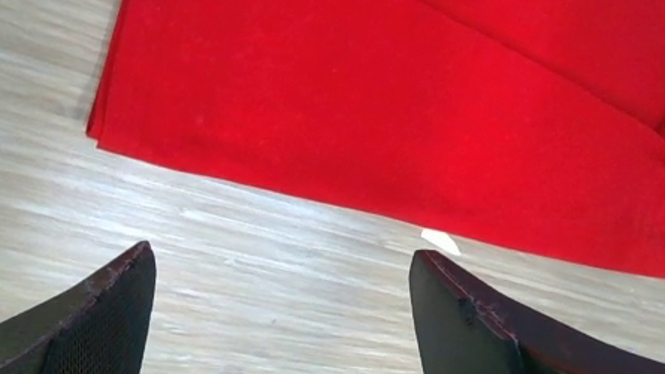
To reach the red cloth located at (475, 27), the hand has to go right.
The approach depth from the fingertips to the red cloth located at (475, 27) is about 205 millimeters.
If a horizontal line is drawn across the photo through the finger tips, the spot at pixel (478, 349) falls below it.
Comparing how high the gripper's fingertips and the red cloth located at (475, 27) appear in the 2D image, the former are lower.
